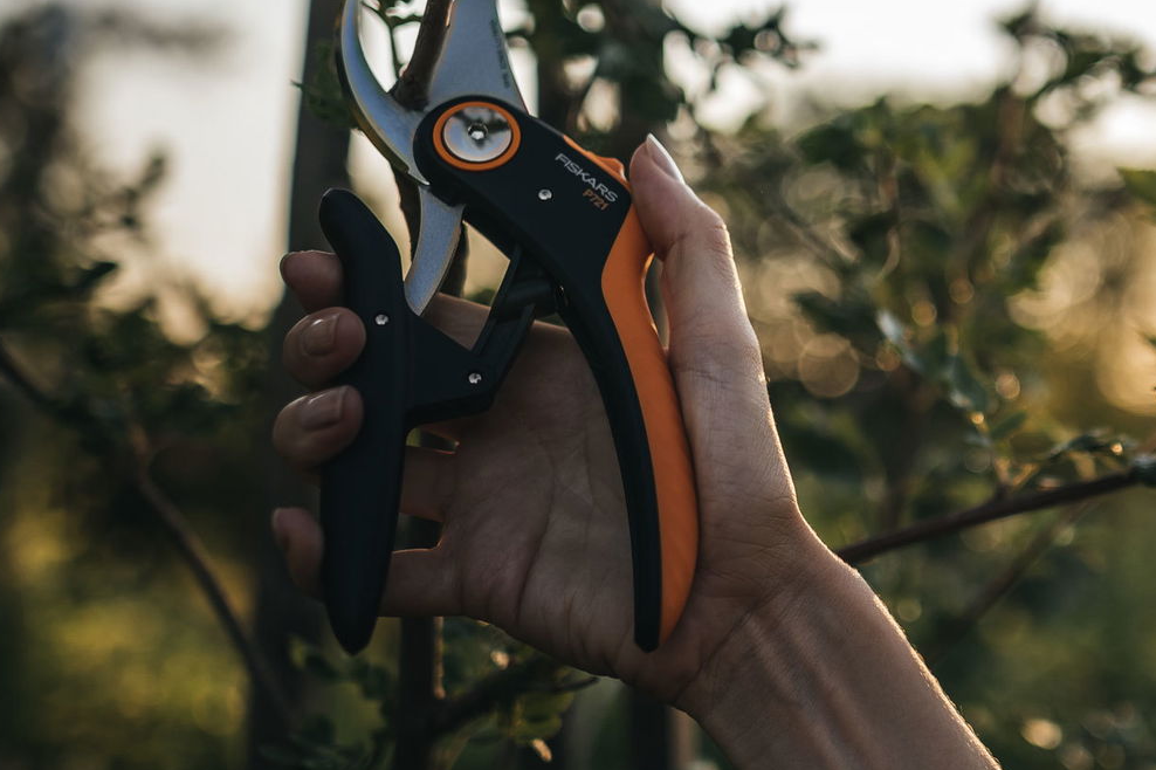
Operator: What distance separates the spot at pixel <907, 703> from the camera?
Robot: 15.6 in
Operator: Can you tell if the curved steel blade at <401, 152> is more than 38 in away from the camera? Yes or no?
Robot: No
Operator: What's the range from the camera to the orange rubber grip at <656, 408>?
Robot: 16.4 in
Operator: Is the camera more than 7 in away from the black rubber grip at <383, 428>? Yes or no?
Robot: Yes
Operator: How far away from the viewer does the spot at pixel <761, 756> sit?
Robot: 15.9 in
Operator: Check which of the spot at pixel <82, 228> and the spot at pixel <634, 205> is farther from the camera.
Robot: The spot at pixel <82, 228>
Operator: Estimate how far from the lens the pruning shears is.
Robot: 17.2 in
